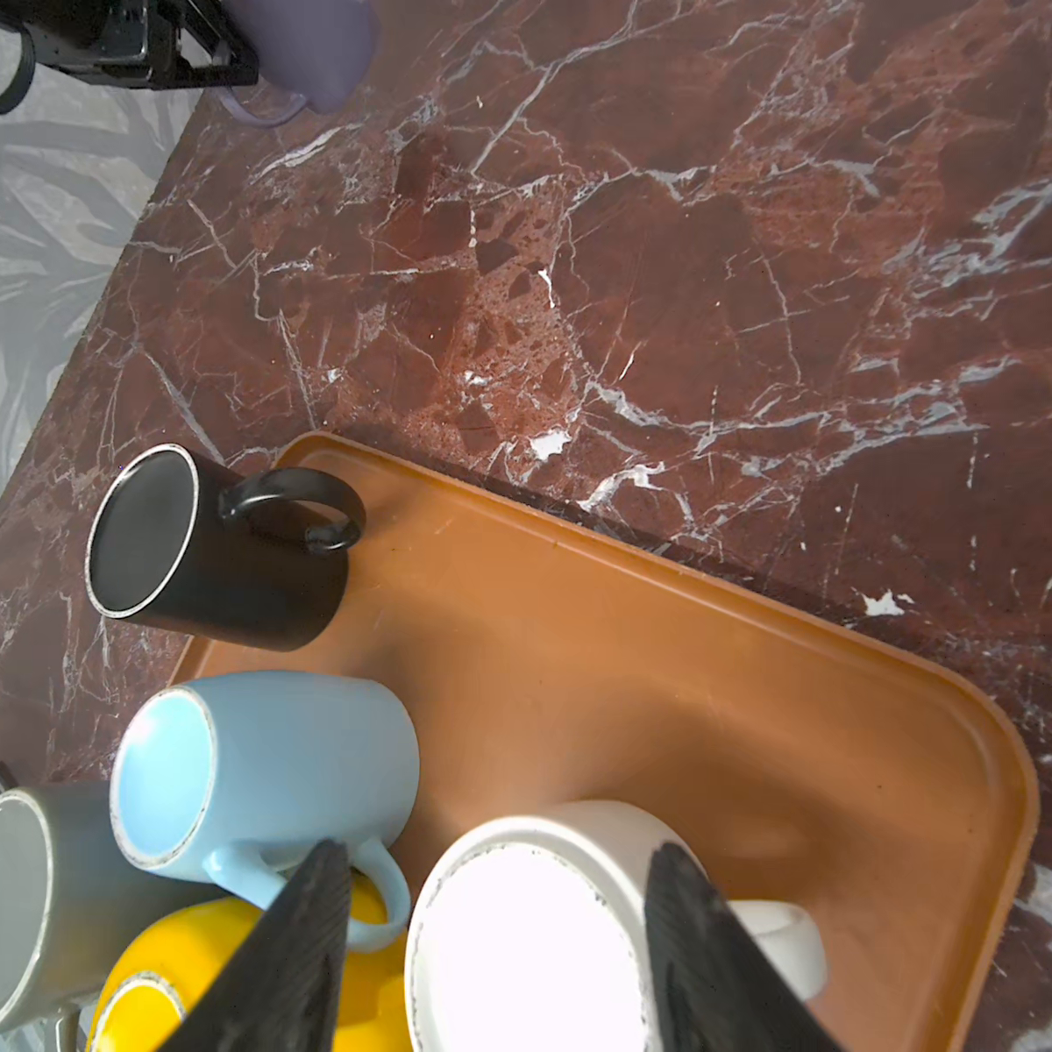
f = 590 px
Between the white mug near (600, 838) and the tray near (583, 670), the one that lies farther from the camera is the tray.
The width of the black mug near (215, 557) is 7.6 centimetres.
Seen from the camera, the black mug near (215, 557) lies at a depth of 26.7 centimetres.
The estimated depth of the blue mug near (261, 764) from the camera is 21.4 centimetres.
